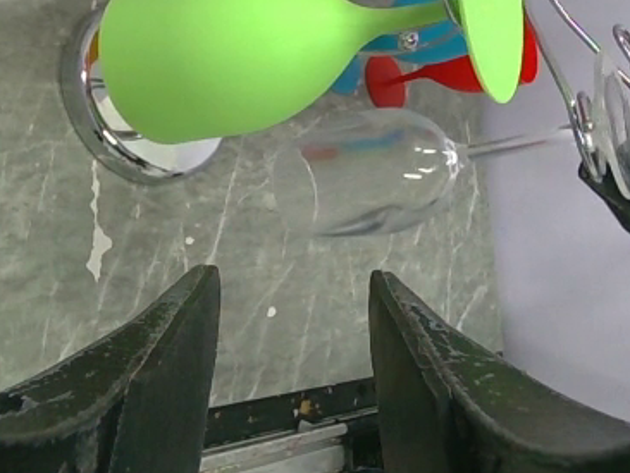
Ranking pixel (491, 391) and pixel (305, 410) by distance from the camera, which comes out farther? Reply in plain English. Of pixel (491, 391) and pixel (305, 410), the camera is farther from pixel (305, 410).
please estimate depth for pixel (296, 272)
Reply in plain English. The camera is separated from pixel (296, 272) by 629 mm.
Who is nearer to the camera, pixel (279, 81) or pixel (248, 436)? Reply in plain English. Of pixel (248, 436) and pixel (279, 81), the one nearer the lens is pixel (279, 81).
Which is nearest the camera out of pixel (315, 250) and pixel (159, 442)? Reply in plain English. In this photo, of pixel (315, 250) and pixel (159, 442), the one closer to the camera is pixel (159, 442).
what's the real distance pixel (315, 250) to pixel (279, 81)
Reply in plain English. Taking depth into account, pixel (315, 250) and pixel (279, 81) are 383 mm apart.
